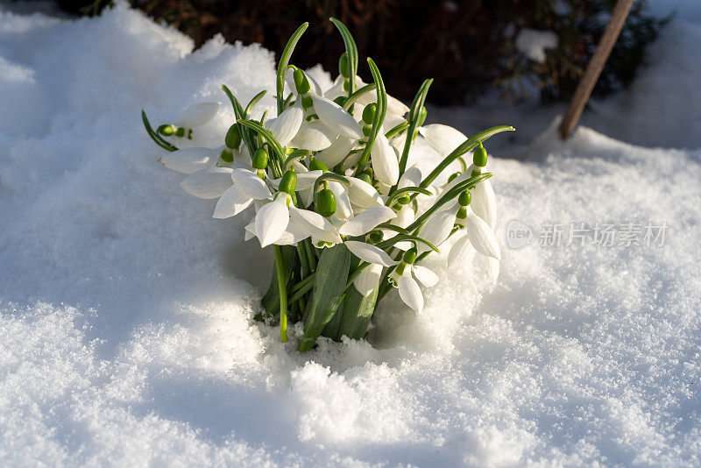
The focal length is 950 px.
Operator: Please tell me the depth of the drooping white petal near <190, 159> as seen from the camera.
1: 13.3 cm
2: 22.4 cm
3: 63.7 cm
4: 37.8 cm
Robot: 4
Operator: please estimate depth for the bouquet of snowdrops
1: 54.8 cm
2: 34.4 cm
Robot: 2
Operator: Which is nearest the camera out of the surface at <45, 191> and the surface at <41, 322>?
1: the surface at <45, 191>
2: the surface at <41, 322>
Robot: 2
